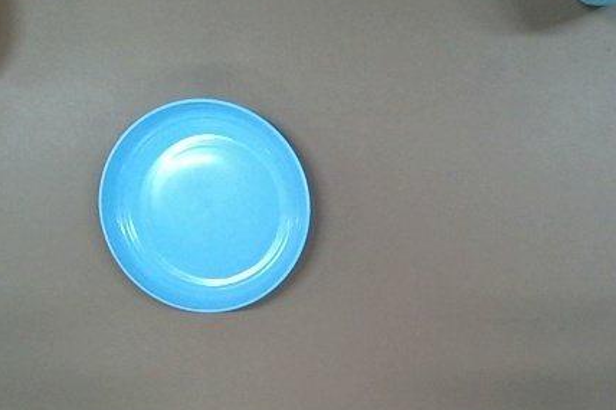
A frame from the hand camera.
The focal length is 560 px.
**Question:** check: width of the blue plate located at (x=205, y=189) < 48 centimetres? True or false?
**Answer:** true

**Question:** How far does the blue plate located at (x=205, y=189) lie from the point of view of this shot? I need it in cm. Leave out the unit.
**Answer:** 54.0

